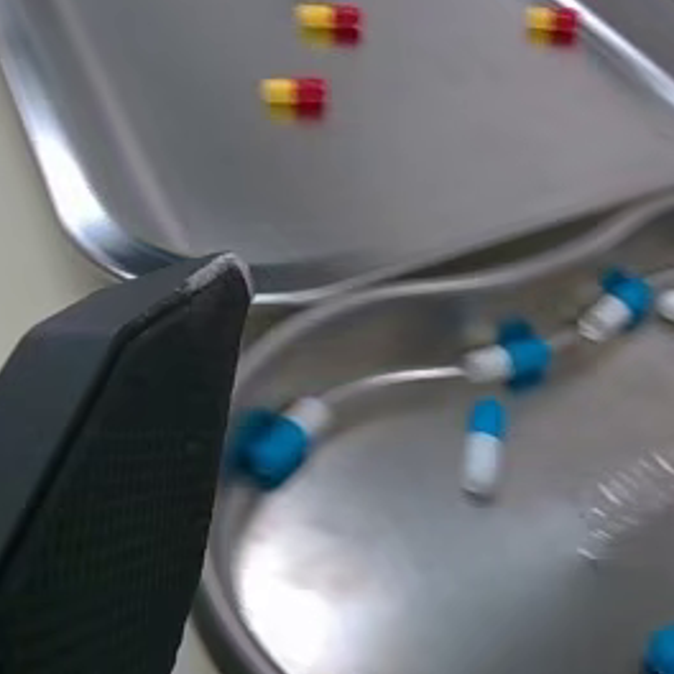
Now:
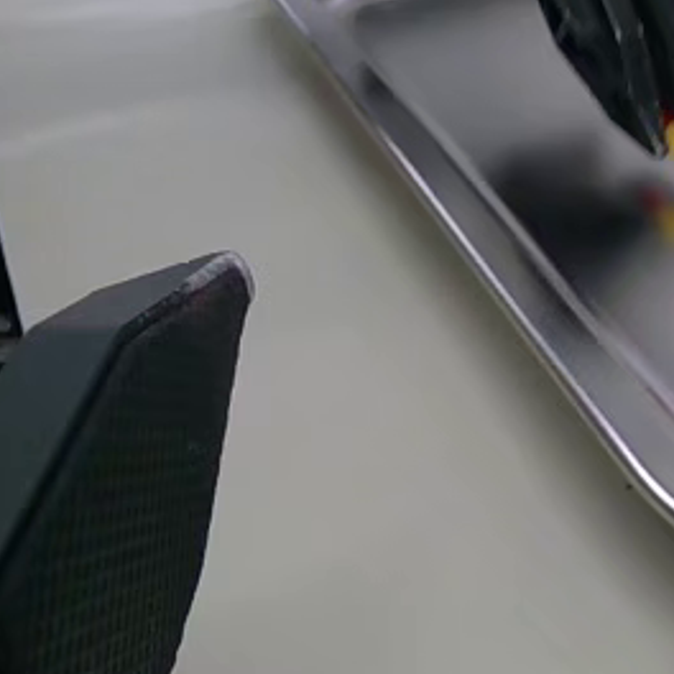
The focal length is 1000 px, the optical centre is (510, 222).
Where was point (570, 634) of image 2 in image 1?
hidden
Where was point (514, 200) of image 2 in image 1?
[100, 53]
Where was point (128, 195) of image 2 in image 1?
out of view
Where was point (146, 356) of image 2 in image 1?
on the gripper
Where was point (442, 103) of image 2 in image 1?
out of view
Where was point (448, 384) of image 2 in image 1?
out of view
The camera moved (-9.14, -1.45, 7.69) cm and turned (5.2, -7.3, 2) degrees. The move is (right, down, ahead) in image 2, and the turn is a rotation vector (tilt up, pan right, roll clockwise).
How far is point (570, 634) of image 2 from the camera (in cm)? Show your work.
Match in image 1: hidden, so can't triangulate
Depth ≈ 16.0 cm
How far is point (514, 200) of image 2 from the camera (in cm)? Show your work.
Match in image 1: (100, 53)
Lens distortion: small
With the camera's turn undone = (100, 53) rotated by (-5.2, 7.3, -2) degrees = (242, 162)
Disparity in x = 242 − 514 = -272 px
Pixels from centre = 242 − 510 = -268 px
Depth = (focal length × move right − pixels from centre × move ahead) / disparity = (1000 × (-9.14) − (-268) × 7.69) / (-272) = (-9140 − (-2060.92)) / (-272) = -7079.08 / (-272) = 26.0 cm
